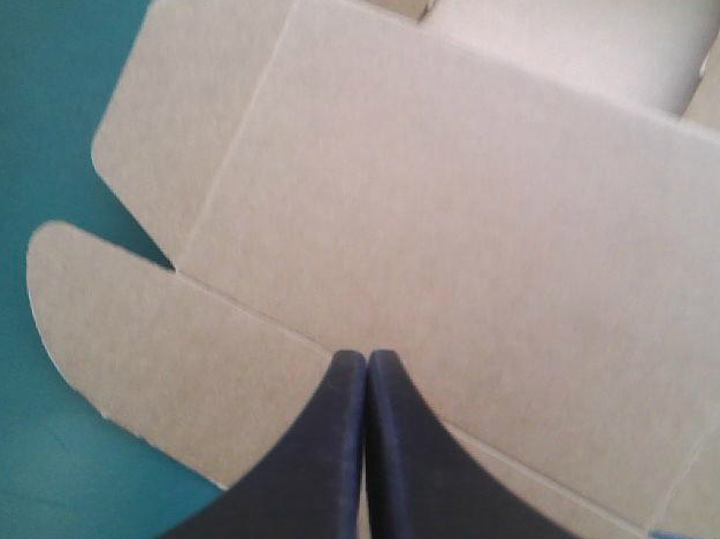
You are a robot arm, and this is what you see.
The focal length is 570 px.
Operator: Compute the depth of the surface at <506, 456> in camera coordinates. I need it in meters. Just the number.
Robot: 0.296
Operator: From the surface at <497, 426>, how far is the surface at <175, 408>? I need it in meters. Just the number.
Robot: 0.178
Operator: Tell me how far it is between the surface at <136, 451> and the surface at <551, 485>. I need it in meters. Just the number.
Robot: 0.224
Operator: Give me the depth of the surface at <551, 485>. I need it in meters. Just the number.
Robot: 0.288
